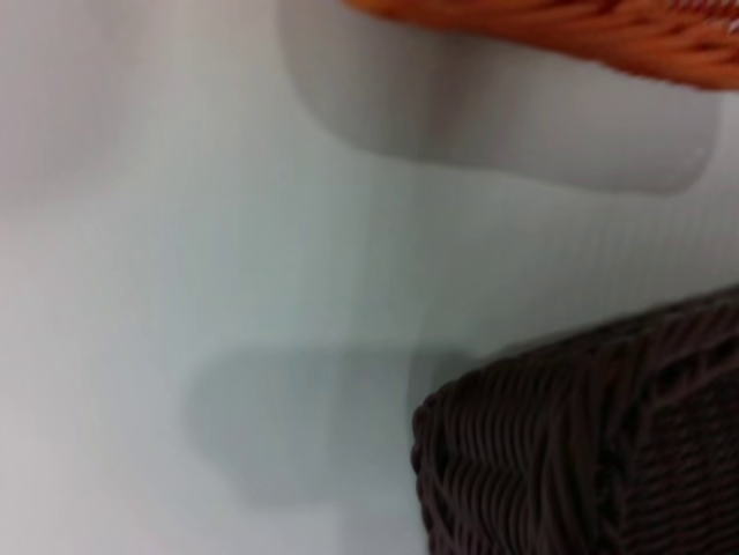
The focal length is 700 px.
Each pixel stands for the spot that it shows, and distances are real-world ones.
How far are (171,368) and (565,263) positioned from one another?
15.7 centimetres

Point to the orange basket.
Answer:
(566, 23)

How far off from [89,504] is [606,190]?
0.22 metres

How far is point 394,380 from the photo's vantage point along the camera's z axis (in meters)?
0.25

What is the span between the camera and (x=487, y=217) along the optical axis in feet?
0.86

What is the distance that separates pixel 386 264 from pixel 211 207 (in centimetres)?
6.4

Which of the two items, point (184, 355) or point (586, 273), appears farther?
point (586, 273)

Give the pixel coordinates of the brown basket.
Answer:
(589, 444)

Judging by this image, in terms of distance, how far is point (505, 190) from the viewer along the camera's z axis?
10.49 inches

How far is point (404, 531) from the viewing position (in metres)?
0.25

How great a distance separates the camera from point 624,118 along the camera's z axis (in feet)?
0.95

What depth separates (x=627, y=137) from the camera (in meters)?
0.29

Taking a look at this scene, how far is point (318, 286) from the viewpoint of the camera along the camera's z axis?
0.768 feet

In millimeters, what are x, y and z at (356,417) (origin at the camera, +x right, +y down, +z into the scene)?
(-7, 48, 243)

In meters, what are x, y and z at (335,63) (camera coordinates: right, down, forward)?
(-0.014, -0.072, 0.232)

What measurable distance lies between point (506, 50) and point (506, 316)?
0.10m

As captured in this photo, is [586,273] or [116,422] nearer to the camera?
[116,422]

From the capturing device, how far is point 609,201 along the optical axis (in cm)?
29.1
